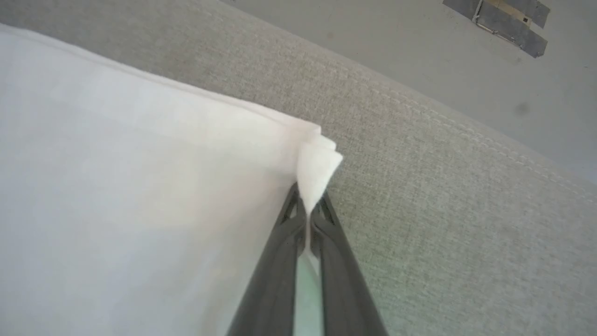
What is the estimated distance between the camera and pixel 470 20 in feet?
1.46

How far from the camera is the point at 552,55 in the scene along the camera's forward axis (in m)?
0.46

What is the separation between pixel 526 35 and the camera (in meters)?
0.45

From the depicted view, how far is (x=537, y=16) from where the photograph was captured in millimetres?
452
